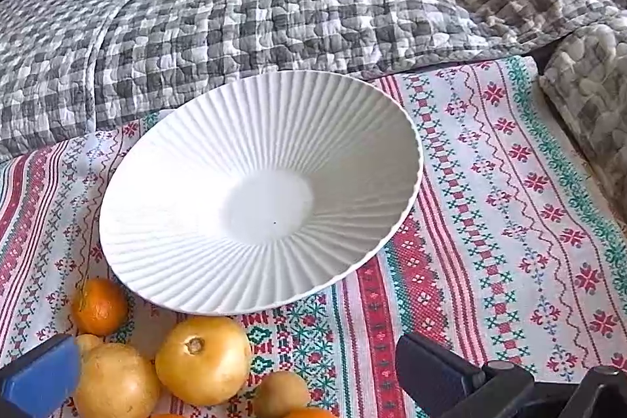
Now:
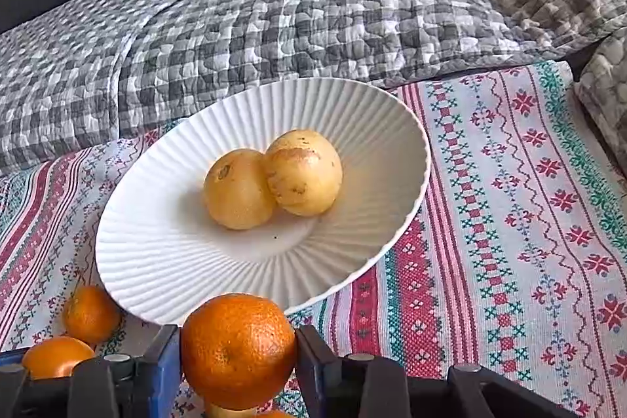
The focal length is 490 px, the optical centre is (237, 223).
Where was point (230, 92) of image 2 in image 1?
[211, 83]
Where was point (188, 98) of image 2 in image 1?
[167, 90]
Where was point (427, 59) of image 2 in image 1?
[402, 53]
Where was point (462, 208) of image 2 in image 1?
[447, 191]
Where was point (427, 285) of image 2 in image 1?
[425, 261]
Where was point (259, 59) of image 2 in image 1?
[237, 51]
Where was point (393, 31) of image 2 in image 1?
[368, 26]
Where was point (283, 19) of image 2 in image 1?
[259, 13]
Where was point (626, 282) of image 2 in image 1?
[597, 252]
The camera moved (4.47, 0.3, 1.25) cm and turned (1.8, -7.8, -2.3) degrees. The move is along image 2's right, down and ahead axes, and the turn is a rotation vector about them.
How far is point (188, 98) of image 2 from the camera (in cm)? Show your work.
Match in image 1: (167, 90)
Lens distortion: small
With the camera's turn undone = (167, 90) rotated by (-1.8, 7.8, 2.3) degrees = (239, 106)
Shift in x = 239 - 188 = 51 px
Pixels from centre = 239 - 237 = 2 px
Depth = (focal length * move right - pixels from centre * move ahead) / shift = (490 * 4.47 - 2 * 1.25) / 51 = (2190.3 - 2.5) / 51 = 2187.8 / 51 = 42.9 cm
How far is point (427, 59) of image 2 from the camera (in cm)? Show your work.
Match in image 1: (402, 53)
Lens distortion: too large to triangulate
Estimated depth ≈ 33.0 cm
